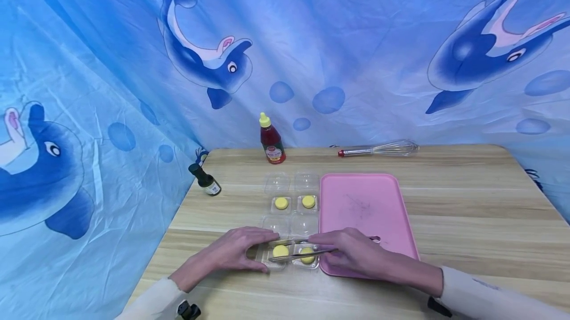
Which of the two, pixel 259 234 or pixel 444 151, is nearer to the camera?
pixel 259 234

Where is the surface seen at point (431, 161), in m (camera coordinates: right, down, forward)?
(0.434, 0.007, 0.635)

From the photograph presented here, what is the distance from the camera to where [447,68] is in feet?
1.446

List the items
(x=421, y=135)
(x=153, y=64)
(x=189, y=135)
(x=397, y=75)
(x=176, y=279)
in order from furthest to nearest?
(x=189, y=135) > (x=421, y=135) > (x=153, y=64) > (x=397, y=75) > (x=176, y=279)

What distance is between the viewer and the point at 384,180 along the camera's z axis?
0.601 meters

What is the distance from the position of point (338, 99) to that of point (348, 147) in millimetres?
238

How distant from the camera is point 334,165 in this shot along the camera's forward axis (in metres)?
0.681

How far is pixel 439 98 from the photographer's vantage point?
51.2cm

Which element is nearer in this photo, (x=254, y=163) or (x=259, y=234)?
(x=259, y=234)

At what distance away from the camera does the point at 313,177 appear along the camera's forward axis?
2.131 ft

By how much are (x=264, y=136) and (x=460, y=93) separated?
51.7 cm

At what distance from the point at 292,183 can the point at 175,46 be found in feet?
1.637

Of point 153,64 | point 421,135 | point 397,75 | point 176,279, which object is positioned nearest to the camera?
point 176,279

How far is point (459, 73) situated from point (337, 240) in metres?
0.475

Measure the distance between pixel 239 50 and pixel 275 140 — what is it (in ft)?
0.929

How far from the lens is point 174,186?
649 mm

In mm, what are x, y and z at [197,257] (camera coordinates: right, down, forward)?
(-189, 223, 421)

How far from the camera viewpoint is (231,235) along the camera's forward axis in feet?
1.492

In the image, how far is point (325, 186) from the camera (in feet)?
2.034

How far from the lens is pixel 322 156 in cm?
72.4

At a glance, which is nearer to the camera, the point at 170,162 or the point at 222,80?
the point at 222,80

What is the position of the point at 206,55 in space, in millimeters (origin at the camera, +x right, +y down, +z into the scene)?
(-193, -269, 480)

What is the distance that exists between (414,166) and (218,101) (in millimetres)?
638
